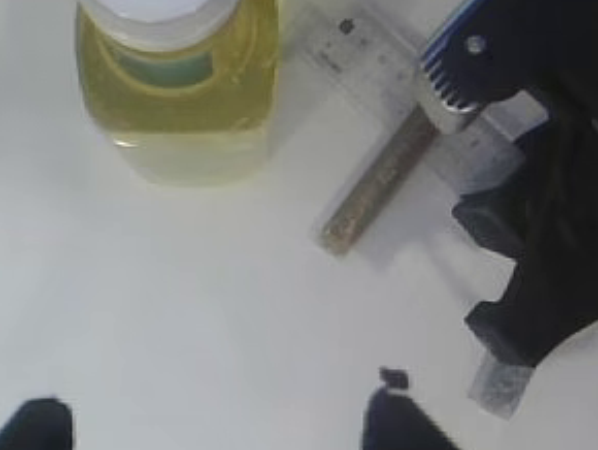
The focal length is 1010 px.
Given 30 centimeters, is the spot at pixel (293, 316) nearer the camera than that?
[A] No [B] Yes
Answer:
[A] No
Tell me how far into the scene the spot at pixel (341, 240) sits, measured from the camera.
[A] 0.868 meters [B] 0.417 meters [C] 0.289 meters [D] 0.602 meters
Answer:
[B] 0.417 meters
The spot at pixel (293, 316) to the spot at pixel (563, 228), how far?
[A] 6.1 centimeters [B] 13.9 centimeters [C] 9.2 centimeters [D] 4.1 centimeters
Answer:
[B] 13.9 centimeters
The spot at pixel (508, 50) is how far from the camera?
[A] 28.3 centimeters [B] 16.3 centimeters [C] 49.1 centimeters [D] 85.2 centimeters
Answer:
[A] 28.3 centimeters
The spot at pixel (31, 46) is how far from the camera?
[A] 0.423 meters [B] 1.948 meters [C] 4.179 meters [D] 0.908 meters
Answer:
[A] 0.423 meters
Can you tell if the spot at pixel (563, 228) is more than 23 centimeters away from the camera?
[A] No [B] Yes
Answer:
[B] Yes
